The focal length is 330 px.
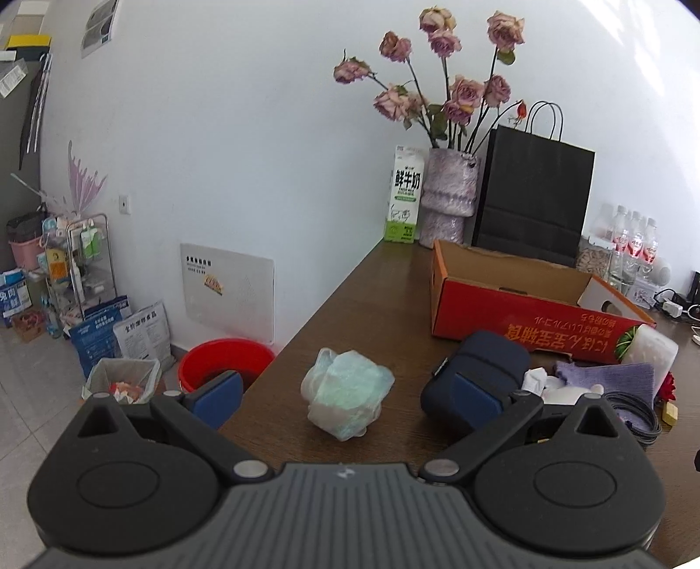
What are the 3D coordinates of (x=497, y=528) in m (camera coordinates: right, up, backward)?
(0.026, -0.041, -0.041)

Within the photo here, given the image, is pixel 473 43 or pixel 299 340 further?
pixel 473 43

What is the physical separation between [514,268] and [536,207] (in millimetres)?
234

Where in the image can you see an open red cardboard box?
(516,311)

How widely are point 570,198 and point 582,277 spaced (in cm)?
22.4

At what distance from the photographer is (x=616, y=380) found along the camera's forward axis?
0.914 ft

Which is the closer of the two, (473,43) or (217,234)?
(473,43)

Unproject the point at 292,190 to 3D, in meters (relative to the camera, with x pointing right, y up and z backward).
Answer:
(-0.164, 0.305, -0.937)

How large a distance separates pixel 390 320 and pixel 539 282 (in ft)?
1.08

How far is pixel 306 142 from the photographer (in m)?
0.87

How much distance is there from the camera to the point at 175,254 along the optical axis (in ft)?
3.86

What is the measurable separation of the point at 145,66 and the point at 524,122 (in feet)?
4.59

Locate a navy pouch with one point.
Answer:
[477, 377]

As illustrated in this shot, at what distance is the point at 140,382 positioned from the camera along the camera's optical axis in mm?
868

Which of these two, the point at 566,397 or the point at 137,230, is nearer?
the point at 566,397

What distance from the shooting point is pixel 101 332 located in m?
1.13

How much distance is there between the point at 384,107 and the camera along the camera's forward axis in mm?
572

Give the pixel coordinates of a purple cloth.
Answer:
(608, 379)

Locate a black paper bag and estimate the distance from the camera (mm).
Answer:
[536,206], 649 mm

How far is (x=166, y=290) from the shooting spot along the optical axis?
126.3cm

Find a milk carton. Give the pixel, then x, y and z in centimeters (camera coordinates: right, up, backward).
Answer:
(405, 197), at (13.8, 22.7, -75.3)

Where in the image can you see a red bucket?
[225, 363]

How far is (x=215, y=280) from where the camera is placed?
1.14 m
